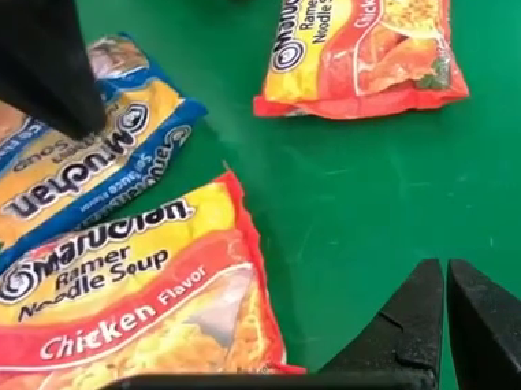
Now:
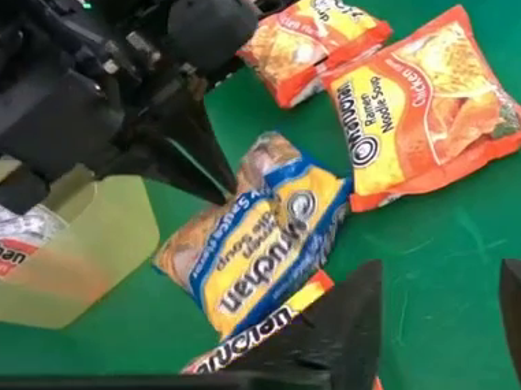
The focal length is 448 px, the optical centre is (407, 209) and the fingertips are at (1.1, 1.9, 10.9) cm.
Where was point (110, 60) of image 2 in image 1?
out of view
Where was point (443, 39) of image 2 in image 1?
out of view
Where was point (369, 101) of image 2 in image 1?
[315, 4]
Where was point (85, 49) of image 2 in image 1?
out of view
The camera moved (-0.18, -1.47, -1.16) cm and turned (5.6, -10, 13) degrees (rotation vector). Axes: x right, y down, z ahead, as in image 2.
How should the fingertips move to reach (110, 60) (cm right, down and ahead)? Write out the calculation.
Match in image 1: out of view, so can't triangulate
Depth by eye ~ 21.5 cm
Right of the camera ~ -14.5 cm
Down from the camera ~ -7.2 cm
From the fingertips = (right, down, depth) - fingertips = (-14.5, -7.2, 21.5) - (1.1, 1.9, 10.9) = (-15.6, -9.1, 10.6) cm
Between the fingers? no
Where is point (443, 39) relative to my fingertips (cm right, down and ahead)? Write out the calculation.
Match in image 1: out of view, so can't triangulate
Depth by eye ~ 31.7 cm
Right of the camera = (x - centre x) * depth / focal length = (443 - 407) * 31.7 / 448 = 2.5 cm
Down from the camera = (y - centre y) * depth / focal length = (39 - 209) * 31.7 / 448 = -12.0 cm
From the fingertips = (right, down, depth) - fingertips = (2.5, -12.0, 31.7) - (1.1, 1.9, 10.9) = (1.4, -13.9, 20.8) cm
Between the fingers? no
